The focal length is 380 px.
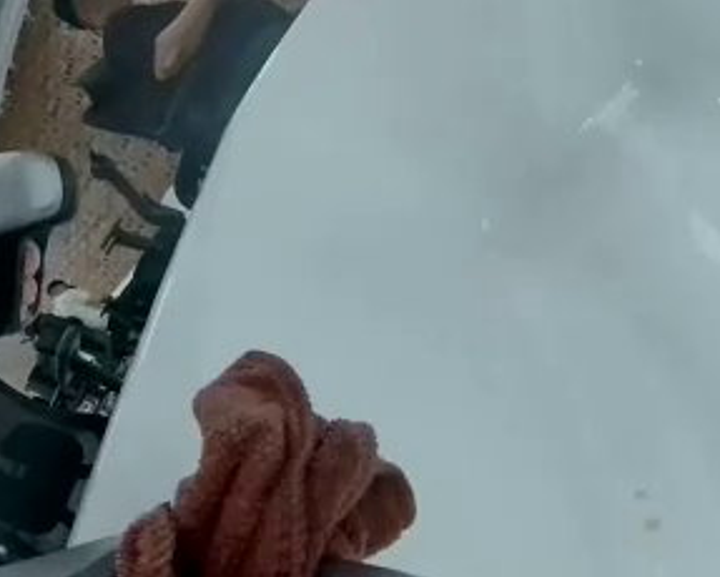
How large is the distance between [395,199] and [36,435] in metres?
1.035

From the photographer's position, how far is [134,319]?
232.5cm

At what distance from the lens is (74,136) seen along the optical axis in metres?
2.351

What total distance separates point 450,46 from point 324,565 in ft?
2.214

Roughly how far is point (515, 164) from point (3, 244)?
0.673m

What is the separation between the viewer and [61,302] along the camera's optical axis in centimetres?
216.1

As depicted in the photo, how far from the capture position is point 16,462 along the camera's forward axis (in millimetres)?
641

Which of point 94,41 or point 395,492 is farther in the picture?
point 94,41

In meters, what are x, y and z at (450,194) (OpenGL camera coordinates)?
(0.145, 0.147, -0.633)

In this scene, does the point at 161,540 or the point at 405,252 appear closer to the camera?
the point at 161,540

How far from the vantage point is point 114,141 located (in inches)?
97.16

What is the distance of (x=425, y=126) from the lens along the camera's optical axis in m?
0.614

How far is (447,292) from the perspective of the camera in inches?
22.60

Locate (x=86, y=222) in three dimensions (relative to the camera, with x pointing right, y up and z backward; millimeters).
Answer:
(-2187, 644, -2591)

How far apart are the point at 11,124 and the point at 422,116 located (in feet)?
10.937

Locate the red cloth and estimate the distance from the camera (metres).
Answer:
[237, 573], 0.065 metres

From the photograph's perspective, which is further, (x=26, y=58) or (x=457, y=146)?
(x=26, y=58)

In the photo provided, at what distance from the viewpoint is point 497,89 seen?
0.594 m
